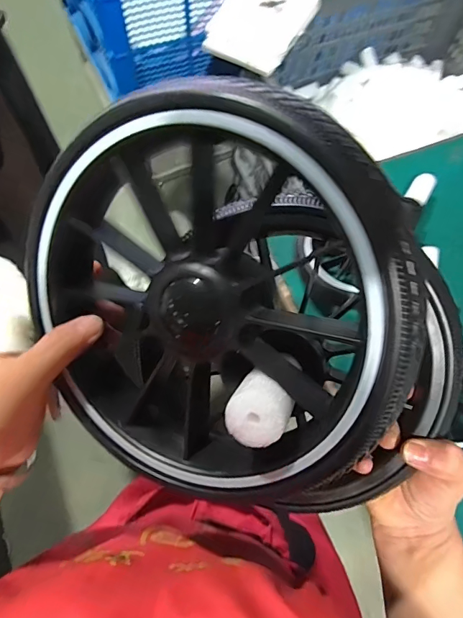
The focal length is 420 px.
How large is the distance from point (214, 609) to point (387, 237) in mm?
226

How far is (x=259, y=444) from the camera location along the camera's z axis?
213 millimetres

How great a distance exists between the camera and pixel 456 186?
66.4cm

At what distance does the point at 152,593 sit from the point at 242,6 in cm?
88.9

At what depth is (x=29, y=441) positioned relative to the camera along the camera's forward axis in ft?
0.93

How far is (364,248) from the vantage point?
18.3cm

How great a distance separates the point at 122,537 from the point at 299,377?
0.20 metres

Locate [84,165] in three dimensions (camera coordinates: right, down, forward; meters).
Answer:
(-0.080, -0.079, 0.231)

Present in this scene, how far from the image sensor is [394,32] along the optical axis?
958 mm

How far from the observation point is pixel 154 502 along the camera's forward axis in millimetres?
461

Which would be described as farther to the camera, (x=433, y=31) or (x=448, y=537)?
(x=433, y=31)

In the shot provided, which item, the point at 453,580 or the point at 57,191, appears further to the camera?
the point at 453,580

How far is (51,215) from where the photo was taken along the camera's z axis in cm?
24.8

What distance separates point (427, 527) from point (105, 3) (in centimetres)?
106.0

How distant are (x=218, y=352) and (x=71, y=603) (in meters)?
0.16

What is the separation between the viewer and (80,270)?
0.28 meters

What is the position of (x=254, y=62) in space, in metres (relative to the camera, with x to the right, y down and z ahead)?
(0.042, -0.450, 0.760)

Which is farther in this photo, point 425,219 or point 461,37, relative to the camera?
point 461,37

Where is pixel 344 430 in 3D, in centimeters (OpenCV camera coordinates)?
(5.6, 6.0, 20.7)

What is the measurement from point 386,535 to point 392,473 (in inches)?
2.86

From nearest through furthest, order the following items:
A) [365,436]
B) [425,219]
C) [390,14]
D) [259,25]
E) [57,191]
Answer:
[365,436] < [57,191] < [425,219] < [259,25] < [390,14]

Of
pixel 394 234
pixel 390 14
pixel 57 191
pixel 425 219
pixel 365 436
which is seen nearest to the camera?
pixel 394 234

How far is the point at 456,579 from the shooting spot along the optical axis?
11.93 inches
